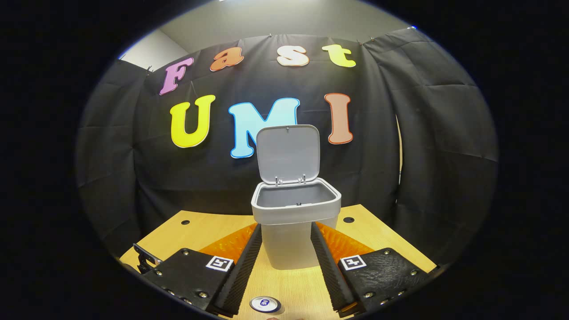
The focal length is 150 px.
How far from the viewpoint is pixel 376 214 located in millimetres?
736

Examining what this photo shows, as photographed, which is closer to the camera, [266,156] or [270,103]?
[266,156]

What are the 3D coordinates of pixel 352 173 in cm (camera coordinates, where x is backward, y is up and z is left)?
(-72.3, -5.4, -36.9)

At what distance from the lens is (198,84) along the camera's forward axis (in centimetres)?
57.2

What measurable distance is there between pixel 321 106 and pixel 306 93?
0.343 feet

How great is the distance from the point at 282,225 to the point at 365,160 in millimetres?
662

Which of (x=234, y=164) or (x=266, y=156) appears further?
(x=234, y=164)

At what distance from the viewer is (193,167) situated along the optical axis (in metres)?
0.645

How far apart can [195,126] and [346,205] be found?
0.983 metres

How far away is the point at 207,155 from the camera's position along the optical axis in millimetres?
640

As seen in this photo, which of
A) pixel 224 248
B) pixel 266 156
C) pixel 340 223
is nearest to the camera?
pixel 224 248

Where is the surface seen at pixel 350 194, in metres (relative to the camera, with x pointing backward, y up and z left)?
(-0.752, -0.193, -0.376)

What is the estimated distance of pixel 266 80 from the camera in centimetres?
59.4

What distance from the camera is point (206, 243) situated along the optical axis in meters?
0.402

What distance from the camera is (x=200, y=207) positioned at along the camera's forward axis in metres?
0.694

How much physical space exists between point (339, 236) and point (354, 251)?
0.028 metres

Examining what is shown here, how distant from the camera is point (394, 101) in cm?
54.2

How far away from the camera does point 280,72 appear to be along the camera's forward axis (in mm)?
590

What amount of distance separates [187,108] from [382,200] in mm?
1302

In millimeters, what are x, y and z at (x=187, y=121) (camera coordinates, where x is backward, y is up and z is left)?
(-594, 269, 532)

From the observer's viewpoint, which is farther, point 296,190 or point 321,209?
point 296,190

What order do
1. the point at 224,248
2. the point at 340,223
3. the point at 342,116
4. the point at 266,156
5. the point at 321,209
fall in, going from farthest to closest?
the point at 342,116 > the point at 340,223 > the point at 266,156 > the point at 321,209 > the point at 224,248

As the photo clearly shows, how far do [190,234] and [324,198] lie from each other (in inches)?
22.88
